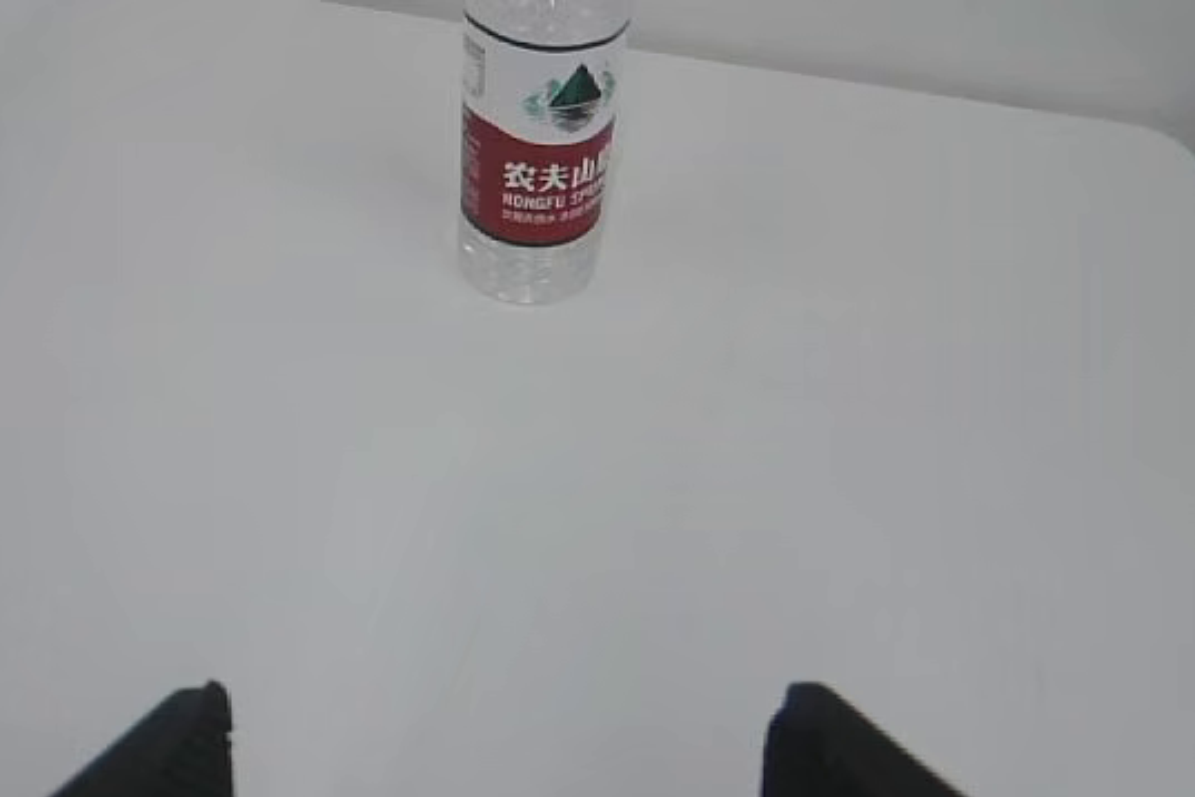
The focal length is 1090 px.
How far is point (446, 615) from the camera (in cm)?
38.8
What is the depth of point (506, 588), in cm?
39.7
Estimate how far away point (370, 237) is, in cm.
51.7
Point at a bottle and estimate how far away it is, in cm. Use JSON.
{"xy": [539, 56], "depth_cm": 39.9}
